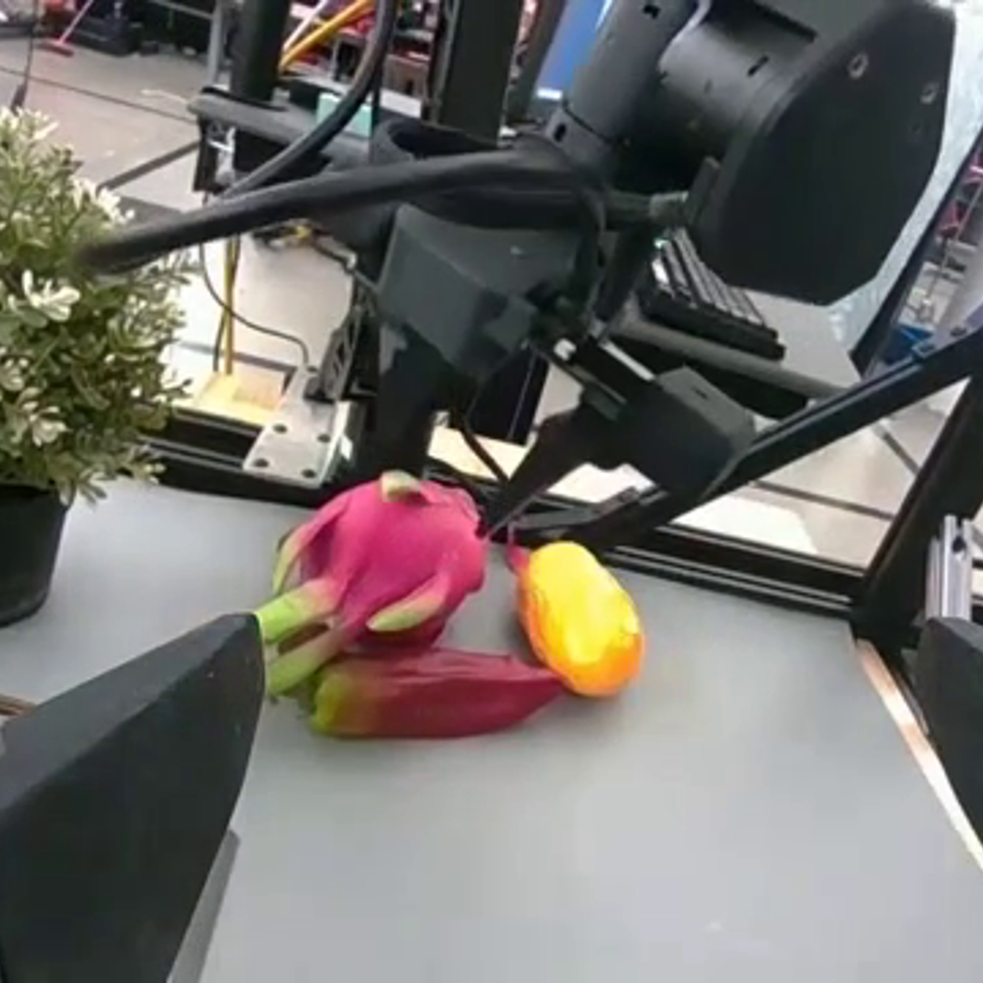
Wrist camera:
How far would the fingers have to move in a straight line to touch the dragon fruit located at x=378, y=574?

31.1 centimeters

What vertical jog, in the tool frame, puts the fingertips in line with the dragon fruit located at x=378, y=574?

11.7 centimeters down

